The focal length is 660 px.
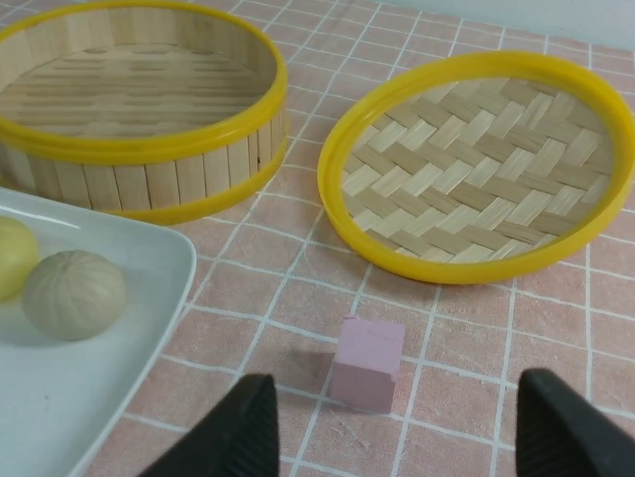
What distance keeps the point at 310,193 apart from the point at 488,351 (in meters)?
0.18

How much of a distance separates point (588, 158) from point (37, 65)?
436mm

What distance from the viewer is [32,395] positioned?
355 millimetres

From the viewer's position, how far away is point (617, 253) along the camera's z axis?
1.502ft

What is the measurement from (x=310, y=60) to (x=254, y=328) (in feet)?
1.14

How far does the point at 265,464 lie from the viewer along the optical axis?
0.11 metres

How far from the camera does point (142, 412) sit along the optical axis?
35.2 cm

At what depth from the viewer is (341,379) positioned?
0.34m

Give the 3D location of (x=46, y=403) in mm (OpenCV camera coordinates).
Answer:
(-138, 85, 351)

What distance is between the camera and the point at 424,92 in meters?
0.54

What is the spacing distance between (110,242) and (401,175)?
0.21 metres

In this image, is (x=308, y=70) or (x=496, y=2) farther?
(x=496, y=2)

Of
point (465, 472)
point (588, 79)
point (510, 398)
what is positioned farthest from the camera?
point (588, 79)

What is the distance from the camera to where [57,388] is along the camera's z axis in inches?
14.05

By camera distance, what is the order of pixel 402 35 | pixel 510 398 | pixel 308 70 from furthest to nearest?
pixel 402 35, pixel 308 70, pixel 510 398

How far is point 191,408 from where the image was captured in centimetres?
35.5

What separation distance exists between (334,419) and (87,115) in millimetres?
311

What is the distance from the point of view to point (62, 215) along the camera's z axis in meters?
0.44

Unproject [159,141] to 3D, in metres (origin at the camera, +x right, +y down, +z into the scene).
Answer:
(-0.099, -0.061, 0.427)

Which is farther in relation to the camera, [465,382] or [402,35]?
[402,35]

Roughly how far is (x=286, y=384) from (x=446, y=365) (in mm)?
93

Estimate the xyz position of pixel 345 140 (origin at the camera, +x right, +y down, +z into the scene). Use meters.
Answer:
(0.022, -0.077, 0.521)
